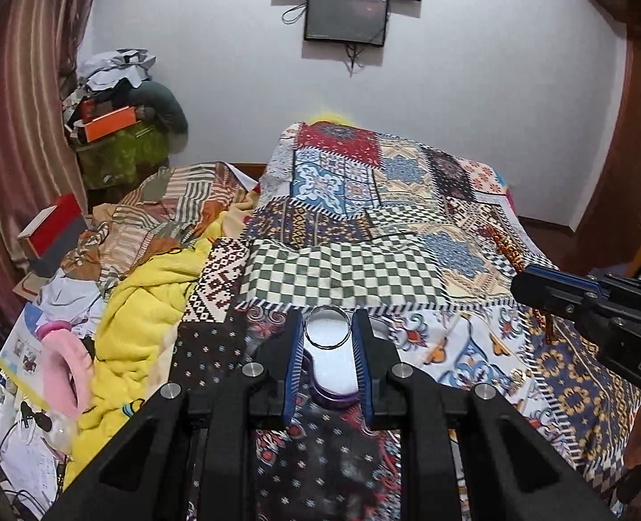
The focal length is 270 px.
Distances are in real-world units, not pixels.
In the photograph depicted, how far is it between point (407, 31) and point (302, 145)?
3.402 ft

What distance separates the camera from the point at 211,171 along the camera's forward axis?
36.07 inches

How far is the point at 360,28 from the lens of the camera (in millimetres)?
945

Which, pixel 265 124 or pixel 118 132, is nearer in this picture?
pixel 118 132

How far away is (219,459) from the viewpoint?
4.6 centimetres

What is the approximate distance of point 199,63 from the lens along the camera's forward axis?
1112 mm

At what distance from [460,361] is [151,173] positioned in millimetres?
1232

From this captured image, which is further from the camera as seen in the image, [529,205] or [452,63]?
[529,205]

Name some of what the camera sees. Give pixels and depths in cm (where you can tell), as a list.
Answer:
- patchwork quilt (418, 212): 56.5 cm
- white case (331, 364): 24.5 cm
- pink band (66, 364)
- red box (52, 226)
- yellow blanket (146, 315): 33.2 cm
- white wall (462, 74): 107.8 cm

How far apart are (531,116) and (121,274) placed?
82.72 inches

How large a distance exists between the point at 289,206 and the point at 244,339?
0.324 m

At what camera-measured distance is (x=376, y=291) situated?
32.4cm

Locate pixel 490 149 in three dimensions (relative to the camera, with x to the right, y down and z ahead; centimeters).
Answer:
(104.5, -67.7, 134.9)

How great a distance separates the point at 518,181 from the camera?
1460 mm

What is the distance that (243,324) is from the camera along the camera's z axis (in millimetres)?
285

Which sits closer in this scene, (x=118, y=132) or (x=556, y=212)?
(x=118, y=132)

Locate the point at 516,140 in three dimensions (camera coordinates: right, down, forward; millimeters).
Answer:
(1228, -743, 1271)

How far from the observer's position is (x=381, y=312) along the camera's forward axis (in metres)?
0.308
